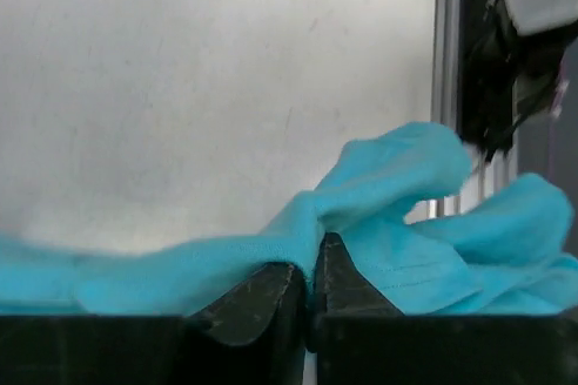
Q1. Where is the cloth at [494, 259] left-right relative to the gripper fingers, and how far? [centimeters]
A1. right: 6.7 centimeters

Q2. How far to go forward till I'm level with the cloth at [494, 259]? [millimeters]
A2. roughly 10 millimeters

